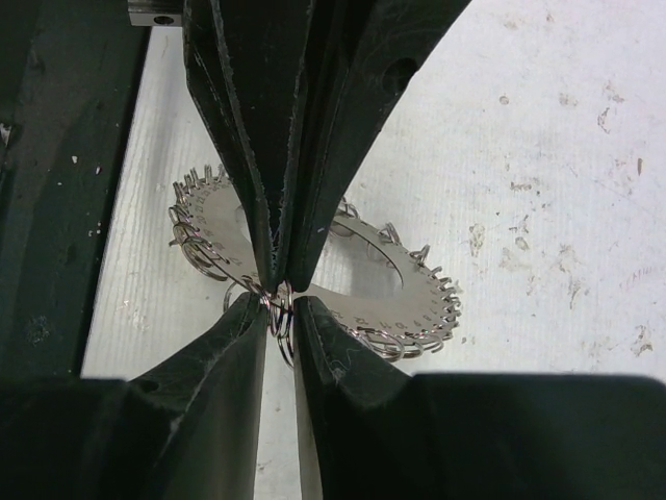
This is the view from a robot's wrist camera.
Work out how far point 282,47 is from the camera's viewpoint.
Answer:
8.9 centimeters
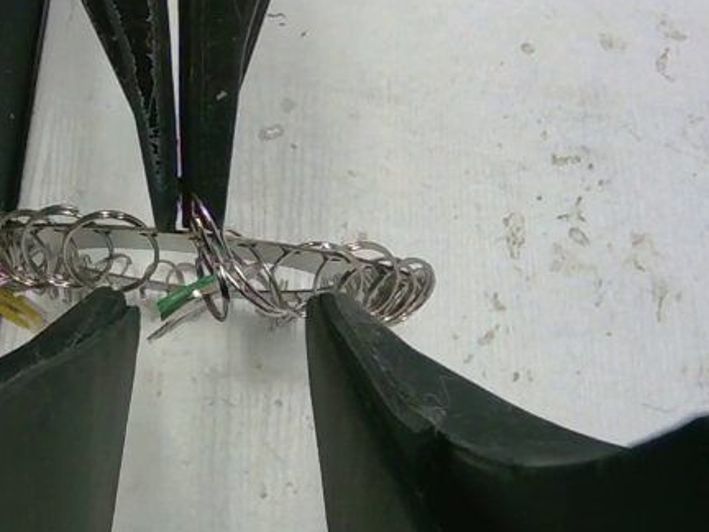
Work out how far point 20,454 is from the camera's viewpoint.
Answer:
7.2 centimeters
